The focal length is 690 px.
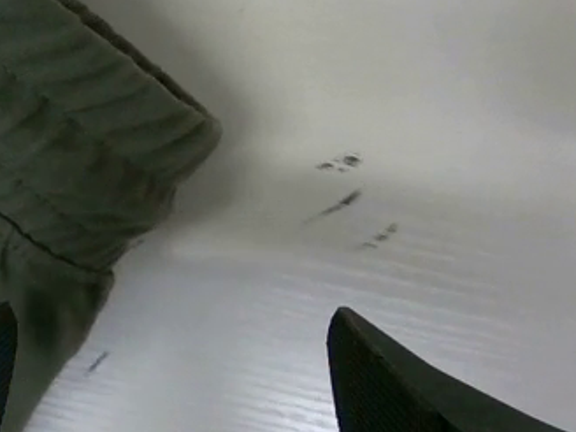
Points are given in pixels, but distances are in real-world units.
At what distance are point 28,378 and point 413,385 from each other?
10.5cm

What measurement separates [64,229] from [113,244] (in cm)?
1.4

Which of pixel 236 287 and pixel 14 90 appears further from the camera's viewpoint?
pixel 236 287

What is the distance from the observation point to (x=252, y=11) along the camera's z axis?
0.174 meters

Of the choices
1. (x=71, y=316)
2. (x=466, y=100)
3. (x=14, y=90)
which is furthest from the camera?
(x=466, y=100)

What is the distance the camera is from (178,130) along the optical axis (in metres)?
0.147

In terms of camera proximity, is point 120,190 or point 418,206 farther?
point 418,206

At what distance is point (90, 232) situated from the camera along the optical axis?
0.504 ft

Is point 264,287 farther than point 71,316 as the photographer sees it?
Yes

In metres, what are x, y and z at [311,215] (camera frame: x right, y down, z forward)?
(0.006, 0.000, 0.186)

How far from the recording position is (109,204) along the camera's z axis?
0.148 meters

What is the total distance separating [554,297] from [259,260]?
0.262 ft

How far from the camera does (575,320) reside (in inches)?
7.75

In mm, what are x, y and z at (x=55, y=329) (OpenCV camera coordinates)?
(-56, 27, 161)

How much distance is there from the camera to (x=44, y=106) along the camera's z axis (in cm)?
13.3

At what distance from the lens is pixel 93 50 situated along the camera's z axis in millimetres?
130

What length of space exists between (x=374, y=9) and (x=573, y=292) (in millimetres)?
92

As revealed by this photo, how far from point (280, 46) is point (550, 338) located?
0.108 metres

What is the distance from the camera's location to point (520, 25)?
0.589 ft

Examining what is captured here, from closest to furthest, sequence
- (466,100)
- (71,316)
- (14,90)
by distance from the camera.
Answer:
(14,90)
(71,316)
(466,100)

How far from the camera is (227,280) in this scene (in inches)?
7.39

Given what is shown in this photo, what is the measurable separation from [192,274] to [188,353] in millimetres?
23

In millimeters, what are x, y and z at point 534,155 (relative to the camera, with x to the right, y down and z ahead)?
(63, -15, 187)
